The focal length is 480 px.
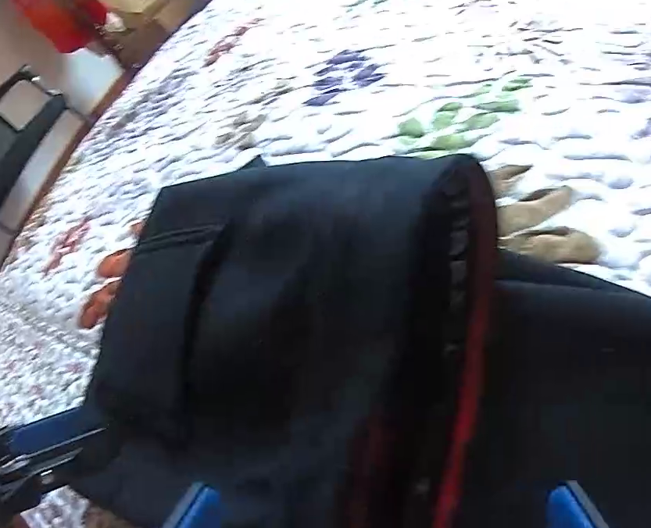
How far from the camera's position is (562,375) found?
0.501 ft

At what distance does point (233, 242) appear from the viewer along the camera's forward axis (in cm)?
20.5

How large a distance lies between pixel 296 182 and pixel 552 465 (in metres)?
0.147

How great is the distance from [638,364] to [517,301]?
51 mm

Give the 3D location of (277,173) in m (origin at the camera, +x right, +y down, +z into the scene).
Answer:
(-0.021, -0.040, 0.208)

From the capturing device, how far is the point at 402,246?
0.490 feet

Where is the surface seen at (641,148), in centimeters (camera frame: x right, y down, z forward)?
(15.9, -7.0, 20.7)

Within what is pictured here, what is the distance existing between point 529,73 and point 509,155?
0.082m

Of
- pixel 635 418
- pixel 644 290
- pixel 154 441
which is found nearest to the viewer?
pixel 635 418

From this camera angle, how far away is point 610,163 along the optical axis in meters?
0.212

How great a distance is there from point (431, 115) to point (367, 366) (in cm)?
20.6

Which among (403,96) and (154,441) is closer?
(154,441)

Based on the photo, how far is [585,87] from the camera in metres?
0.248

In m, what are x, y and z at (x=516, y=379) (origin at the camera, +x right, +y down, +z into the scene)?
(0.069, 0.041, 0.161)

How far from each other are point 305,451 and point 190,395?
7.0 cm

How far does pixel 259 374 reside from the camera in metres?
0.176

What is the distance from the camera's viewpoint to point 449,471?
0.492ft

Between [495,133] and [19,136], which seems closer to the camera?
[495,133]

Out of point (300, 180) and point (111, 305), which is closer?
point (300, 180)

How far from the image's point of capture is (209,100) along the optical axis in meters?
0.486

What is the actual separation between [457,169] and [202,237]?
0.121 metres

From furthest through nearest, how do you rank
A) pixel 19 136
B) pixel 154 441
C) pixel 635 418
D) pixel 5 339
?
pixel 19 136, pixel 5 339, pixel 154 441, pixel 635 418

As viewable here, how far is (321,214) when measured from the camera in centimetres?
17.3
